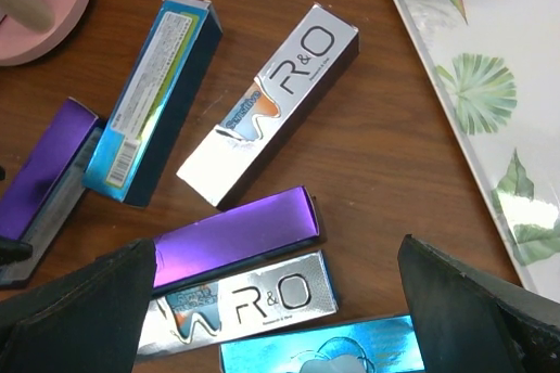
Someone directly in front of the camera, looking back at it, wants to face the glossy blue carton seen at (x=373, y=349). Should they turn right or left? left
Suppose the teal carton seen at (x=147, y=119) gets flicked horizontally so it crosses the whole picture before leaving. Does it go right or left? right
